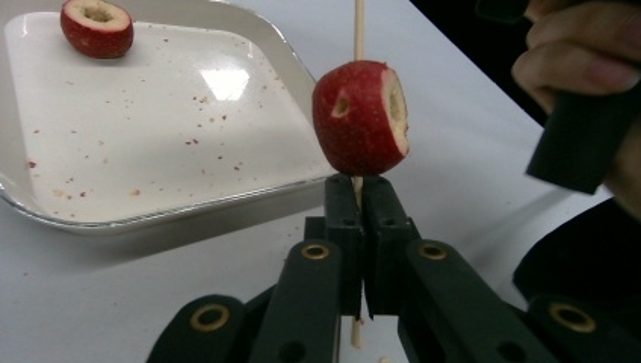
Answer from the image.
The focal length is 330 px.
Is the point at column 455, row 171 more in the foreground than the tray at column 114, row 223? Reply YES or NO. NO
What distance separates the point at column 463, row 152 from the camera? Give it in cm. I'd say 27.4 cm.
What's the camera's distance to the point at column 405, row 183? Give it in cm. Roughly 21.3 cm from the viewpoint.
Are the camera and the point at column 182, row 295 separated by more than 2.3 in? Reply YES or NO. YES
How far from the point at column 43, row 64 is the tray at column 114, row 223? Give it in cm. 10.0 cm
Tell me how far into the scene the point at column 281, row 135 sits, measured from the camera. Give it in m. Roughly 0.187 m.
